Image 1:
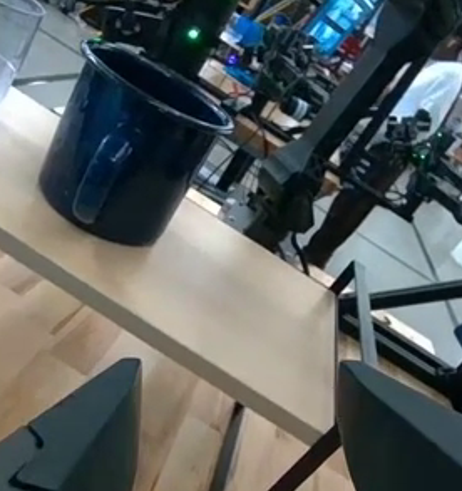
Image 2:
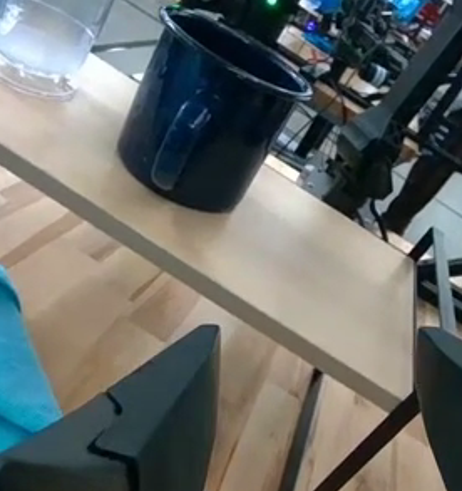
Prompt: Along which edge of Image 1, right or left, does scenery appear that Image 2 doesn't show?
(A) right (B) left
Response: (A) right

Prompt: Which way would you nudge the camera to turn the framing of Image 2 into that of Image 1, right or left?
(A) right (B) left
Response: (A) right

